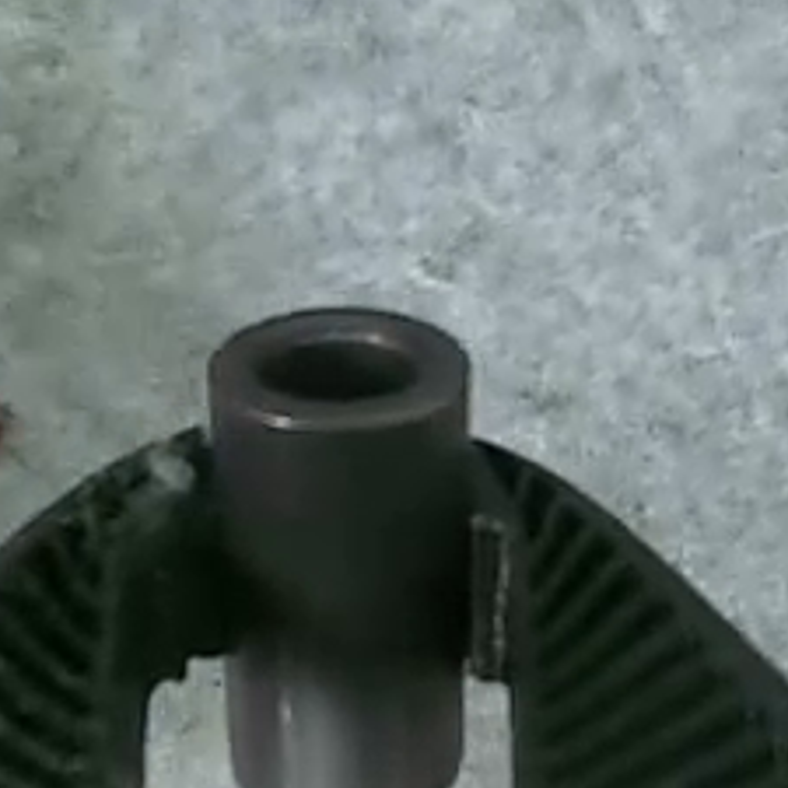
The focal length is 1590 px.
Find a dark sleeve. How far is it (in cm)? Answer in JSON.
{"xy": [344, 471], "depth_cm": 11.9}
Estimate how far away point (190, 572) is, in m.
0.125
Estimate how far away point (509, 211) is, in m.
0.247
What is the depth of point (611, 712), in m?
0.103
